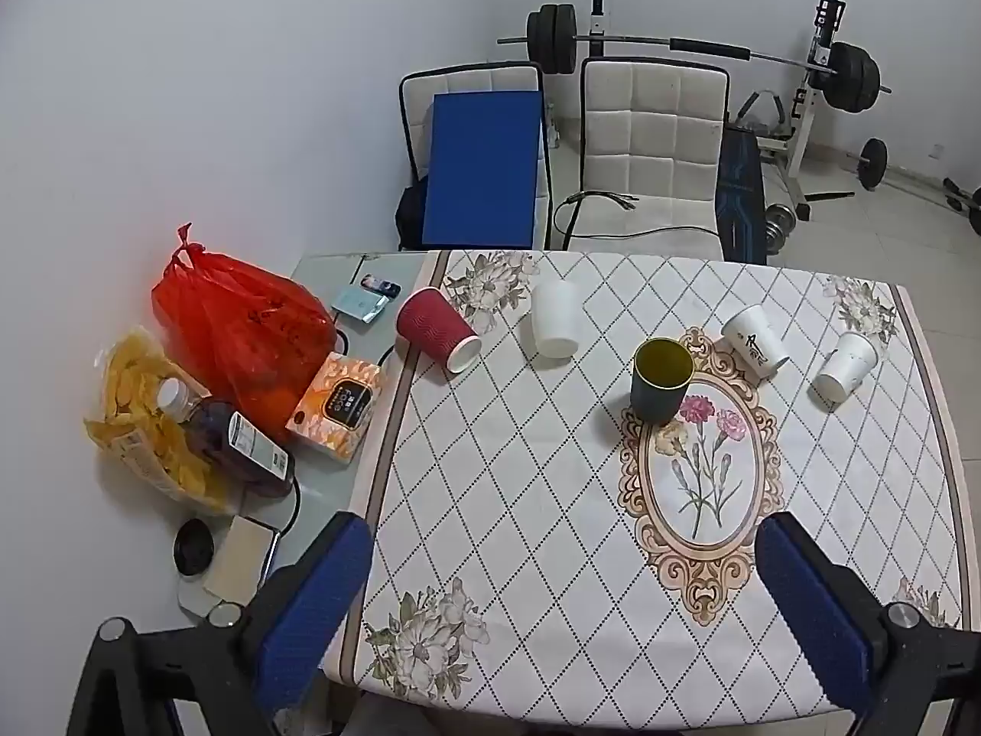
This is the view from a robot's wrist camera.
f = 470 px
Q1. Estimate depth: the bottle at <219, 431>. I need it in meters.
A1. 0.397 m

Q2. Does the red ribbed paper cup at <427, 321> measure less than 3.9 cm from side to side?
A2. nope

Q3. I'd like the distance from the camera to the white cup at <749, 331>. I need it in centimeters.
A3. 55.9 cm

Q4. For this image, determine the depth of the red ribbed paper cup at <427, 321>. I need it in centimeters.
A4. 56.0 cm

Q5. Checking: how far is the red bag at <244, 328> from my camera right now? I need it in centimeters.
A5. 47.9 cm

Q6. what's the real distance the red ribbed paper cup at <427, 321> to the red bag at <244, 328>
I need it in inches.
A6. 9.2 in

